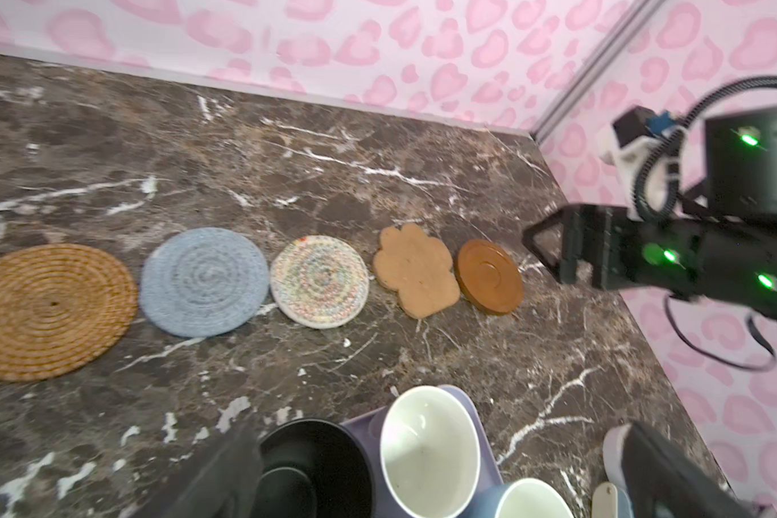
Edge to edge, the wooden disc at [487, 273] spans 4.2 inches.
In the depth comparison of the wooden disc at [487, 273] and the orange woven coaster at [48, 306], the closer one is the orange woven coaster.
